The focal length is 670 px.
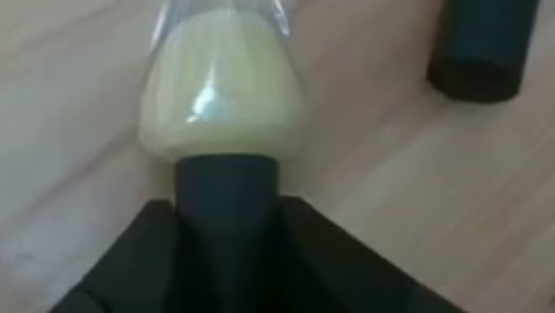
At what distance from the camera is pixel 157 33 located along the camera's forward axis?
10.3 cm

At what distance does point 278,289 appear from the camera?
93 mm

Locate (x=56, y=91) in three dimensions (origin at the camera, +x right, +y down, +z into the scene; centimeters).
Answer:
(-3.5, -1.0, 10.1)

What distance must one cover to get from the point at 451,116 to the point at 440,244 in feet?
0.07

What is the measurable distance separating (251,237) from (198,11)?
3.5cm

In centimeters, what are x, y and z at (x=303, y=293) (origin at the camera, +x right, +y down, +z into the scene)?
(0.3, 1.6, 8.4)

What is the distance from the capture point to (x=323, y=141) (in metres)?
0.10

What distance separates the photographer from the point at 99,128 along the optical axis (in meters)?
0.10

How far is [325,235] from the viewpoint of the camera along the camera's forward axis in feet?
0.30

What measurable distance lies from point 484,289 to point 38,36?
7.7 centimetres

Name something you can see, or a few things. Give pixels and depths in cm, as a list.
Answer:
- pale yellow nail polish bottle (214, 81): 9.6 cm

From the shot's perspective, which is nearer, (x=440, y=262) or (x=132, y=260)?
(x=132, y=260)

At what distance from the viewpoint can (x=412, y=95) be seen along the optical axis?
0.355 ft

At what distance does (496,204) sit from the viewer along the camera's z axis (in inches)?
4.12

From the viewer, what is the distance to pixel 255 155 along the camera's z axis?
0.324 ft
